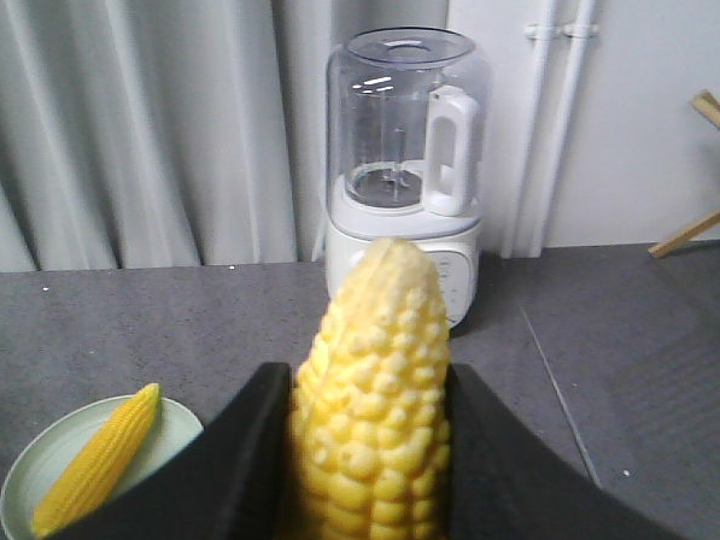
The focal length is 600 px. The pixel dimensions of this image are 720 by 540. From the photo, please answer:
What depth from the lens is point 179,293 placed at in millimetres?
885

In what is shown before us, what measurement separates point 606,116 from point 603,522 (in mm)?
820

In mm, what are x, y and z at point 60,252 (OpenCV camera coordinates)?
(-463, -27, 938)

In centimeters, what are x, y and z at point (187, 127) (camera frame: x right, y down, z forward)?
(-23.6, -19.6, 82.2)

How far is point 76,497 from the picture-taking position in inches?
22.13

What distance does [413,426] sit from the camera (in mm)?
92

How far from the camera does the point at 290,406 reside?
0.345 ft

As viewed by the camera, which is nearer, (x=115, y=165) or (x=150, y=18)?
(x=150, y=18)

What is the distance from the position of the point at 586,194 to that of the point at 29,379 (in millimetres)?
786

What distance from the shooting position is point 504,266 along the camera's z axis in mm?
912

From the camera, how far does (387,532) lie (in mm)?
83

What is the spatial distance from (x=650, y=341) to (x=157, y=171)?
0.704m

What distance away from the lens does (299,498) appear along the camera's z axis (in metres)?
0.072

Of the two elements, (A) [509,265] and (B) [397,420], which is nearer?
(B) [397,420]

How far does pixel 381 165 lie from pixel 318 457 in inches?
25.84

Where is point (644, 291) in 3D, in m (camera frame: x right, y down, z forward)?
(0.409, 0.030, 0.858)

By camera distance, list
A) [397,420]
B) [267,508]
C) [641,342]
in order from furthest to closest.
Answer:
1. [641,342]
2. [397,420]
3. [267,508]

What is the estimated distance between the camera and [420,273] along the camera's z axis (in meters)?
0.106

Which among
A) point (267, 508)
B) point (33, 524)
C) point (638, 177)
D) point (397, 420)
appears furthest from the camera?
point (638, 177)

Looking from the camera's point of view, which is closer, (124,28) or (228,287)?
(124,28)

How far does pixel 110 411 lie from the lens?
2.235 ft

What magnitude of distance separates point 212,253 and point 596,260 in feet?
1.952

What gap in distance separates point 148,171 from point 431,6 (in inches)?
17.52
